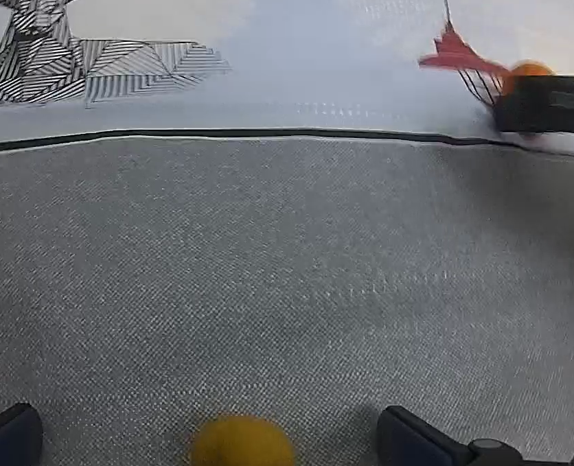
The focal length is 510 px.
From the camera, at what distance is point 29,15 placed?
0.812 ft

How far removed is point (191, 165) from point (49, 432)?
4.53 inches

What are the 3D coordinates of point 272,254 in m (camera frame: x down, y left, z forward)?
(0.007, 0.005, 0.180)

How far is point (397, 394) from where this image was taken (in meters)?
0.154

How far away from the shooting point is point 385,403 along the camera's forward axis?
15.2 centimetres

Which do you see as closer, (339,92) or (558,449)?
(558,449)

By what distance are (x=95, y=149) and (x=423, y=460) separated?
0.548 feet

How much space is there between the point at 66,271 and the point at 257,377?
7.4cm

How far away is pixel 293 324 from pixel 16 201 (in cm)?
11.4

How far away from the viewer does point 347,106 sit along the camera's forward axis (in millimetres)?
239

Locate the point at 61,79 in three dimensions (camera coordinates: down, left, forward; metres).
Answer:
(-0.076, 0.106, 0.222)

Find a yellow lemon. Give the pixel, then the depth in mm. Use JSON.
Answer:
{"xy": [242, 462], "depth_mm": 120}

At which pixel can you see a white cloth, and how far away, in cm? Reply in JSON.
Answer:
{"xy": [296, 55], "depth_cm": 25.7}

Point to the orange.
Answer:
[529,72]

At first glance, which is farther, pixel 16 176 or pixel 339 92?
pixel 339 92

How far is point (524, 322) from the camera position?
0.589ft

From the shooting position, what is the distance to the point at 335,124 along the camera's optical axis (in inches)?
9.01

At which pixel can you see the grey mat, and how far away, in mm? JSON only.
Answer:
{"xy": [228, 274], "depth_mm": 172}

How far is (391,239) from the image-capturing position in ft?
0.634

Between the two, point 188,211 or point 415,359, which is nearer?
point 415,359

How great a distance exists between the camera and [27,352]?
0.463ft
